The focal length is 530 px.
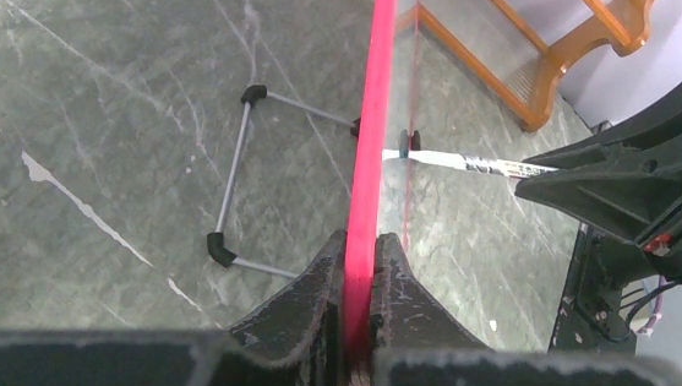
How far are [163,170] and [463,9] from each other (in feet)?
1.554

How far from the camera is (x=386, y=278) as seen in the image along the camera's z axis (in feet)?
0.349

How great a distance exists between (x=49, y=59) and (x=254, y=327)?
1.130 feet

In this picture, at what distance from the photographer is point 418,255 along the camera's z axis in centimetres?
47.3

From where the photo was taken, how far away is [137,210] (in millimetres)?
353

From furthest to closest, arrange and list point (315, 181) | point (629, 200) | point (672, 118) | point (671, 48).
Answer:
point (671, 48) > point (315, 181) > point (629, 200) > point (672, 118)

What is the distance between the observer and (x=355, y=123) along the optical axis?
1.604 ft

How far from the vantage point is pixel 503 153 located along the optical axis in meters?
0.609

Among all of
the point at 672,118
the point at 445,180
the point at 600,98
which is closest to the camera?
the point at 672,118

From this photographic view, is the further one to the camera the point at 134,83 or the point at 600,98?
the point at 600,98

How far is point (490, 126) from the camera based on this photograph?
0.617 m

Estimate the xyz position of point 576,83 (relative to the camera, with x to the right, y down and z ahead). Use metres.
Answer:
(0.371, -0.172, 0.798)

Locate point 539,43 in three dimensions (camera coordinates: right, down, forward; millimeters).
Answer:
(274, -206, 701)

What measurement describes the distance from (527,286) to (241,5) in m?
0.392

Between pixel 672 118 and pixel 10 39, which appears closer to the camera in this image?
pixel 672 118

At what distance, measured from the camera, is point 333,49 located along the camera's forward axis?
515 millimetres

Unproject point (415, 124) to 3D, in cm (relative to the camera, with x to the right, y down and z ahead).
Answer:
(7.7, -7.0, 53.3)

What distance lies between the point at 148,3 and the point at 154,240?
192 mm

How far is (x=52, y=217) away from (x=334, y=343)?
0.292 meters

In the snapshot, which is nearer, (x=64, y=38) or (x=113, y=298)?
(x=113, y=298)

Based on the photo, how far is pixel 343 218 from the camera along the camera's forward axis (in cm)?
44.2

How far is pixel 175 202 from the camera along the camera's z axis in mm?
368

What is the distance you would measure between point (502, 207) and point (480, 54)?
8.12 inches
